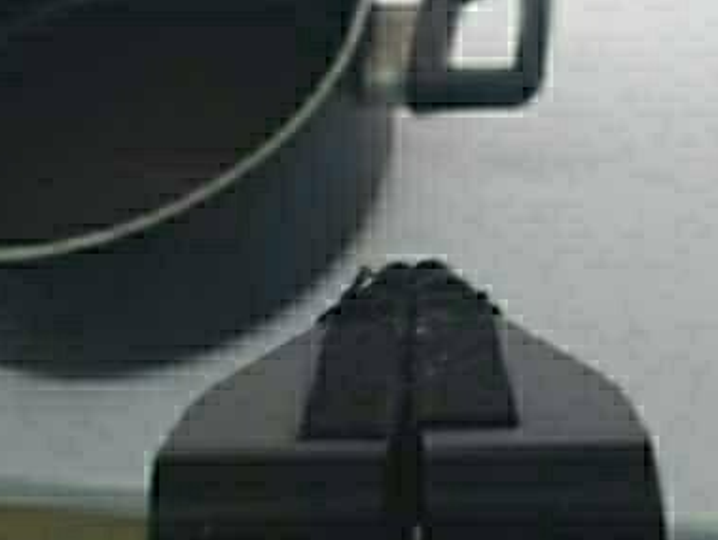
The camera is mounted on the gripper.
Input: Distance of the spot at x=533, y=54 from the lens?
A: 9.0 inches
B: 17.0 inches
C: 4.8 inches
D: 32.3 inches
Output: B
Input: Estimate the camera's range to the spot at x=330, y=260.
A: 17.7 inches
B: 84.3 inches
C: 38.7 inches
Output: A
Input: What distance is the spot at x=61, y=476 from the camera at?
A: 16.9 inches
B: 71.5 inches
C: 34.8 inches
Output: A
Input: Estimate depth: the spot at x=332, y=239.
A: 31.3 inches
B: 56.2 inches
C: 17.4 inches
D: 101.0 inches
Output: C
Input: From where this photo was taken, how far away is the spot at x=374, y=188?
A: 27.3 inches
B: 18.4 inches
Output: B
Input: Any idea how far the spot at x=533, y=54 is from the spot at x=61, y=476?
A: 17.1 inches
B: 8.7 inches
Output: B
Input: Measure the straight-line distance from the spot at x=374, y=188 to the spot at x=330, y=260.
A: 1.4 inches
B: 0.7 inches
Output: A
